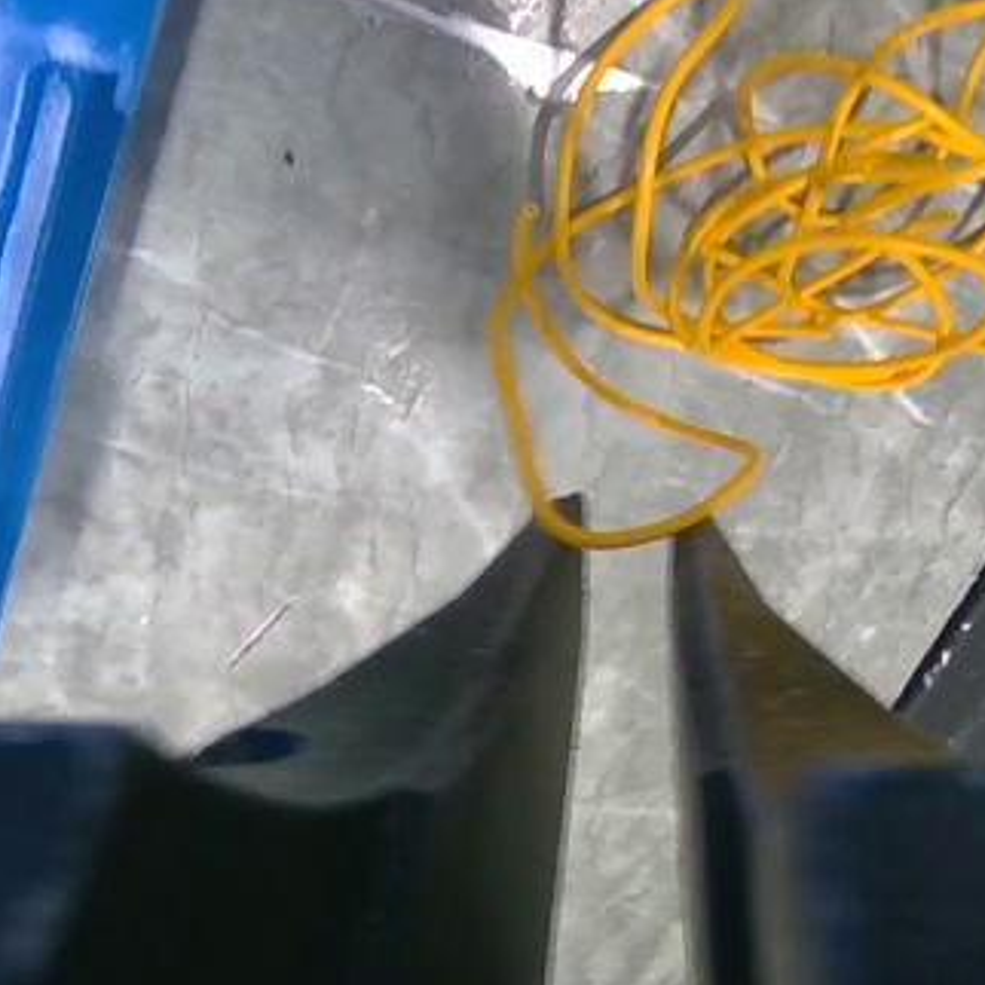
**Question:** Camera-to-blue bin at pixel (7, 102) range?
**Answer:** Maybe 88 millimetres.

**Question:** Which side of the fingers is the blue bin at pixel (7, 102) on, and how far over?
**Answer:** 44 millimetres left or so.

